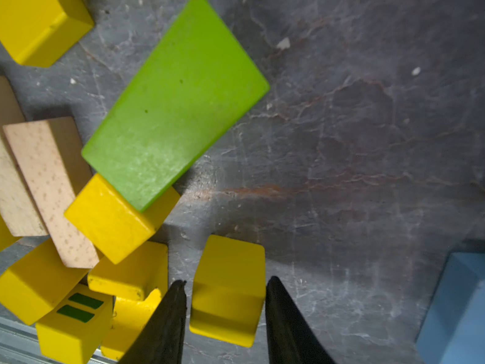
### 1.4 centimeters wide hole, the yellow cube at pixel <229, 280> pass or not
no

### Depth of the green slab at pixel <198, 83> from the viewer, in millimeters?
59 millimeters

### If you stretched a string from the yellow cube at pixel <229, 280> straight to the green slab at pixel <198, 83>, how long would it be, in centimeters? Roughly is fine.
7 centimeters

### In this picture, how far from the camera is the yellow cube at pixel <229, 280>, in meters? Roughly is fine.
0.09 meters

